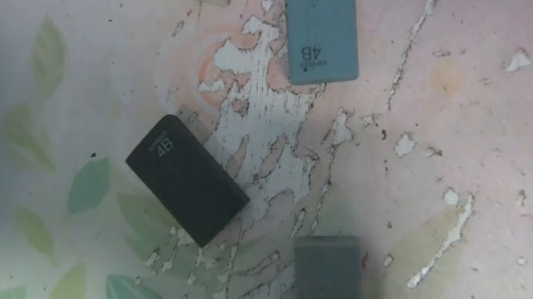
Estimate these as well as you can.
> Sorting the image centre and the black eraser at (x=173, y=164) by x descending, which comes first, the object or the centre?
the centre
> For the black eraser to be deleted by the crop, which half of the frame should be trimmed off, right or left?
left
